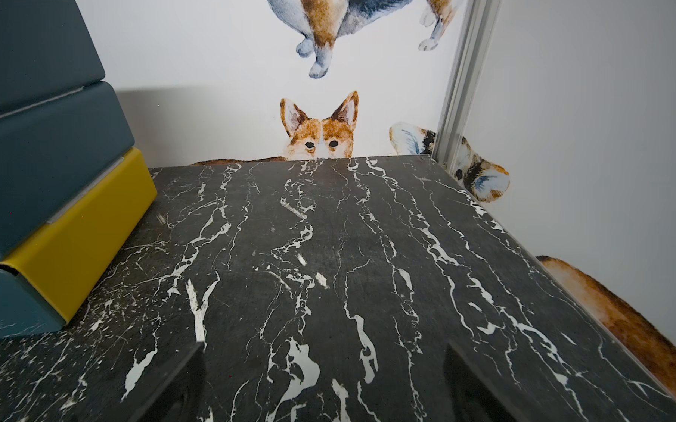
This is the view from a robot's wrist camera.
depth of pixel x=188, y=301 About 23.3 cm from the camera.
Tell me how far it is between pixel x=491, y=200 and pixel x=326, y=20. I get 38.6 cm.
If I'm looking through this camera, how far away is pixel x=326, y=20? Around 40.5 cm.
